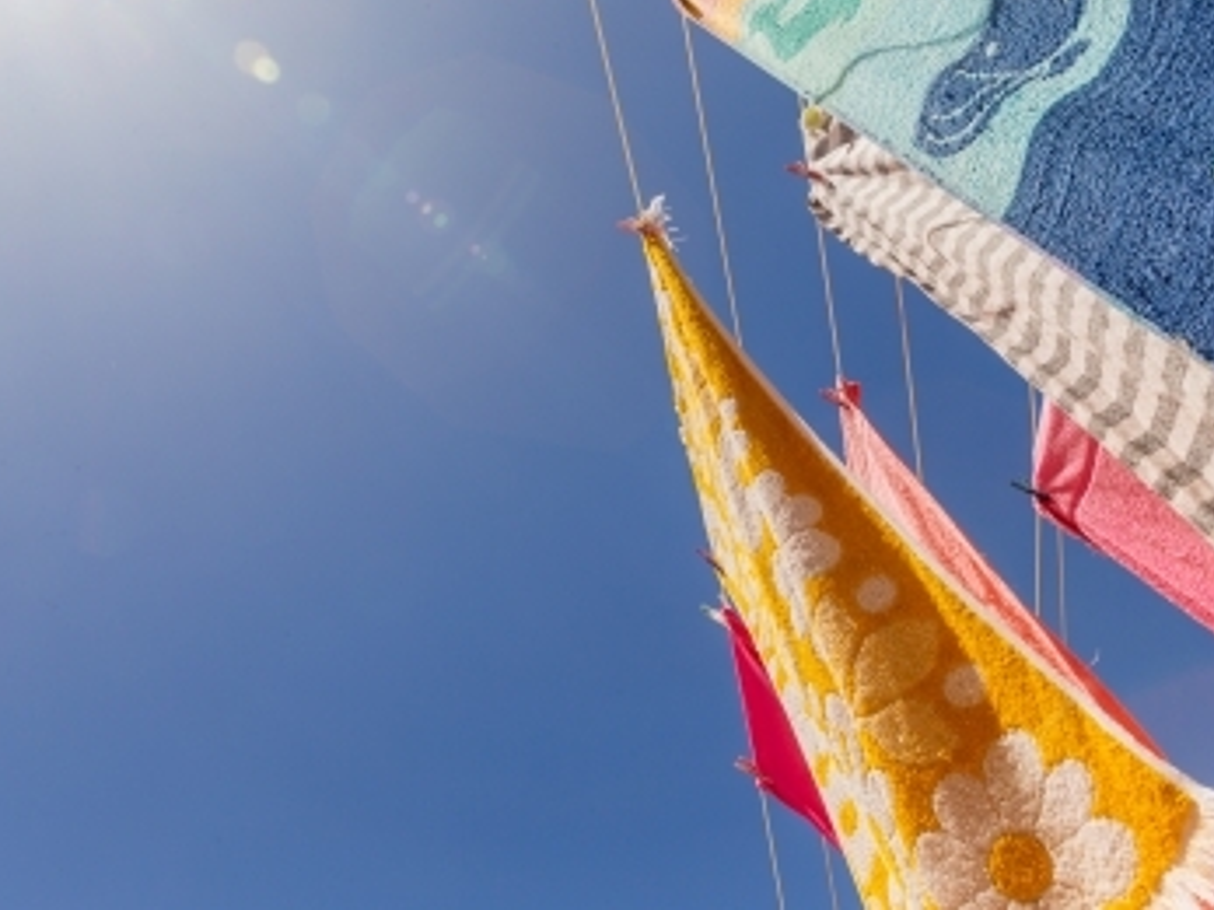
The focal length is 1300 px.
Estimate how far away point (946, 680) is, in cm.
153.6
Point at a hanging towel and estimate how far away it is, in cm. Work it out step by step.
Location: (771, 733)
Endpoints: (722, 610), (834, 841)
Span in the image = sqrt((834 - 722)^2 + (841 - 610)^2) = 257 px
Real span ≈ 50.0 cm
Depth = focal length * real span / span in the image = 1300 * 50.0 / 257 = 252.9 cm
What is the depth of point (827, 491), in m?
1.764
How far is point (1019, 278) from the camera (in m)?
1.498
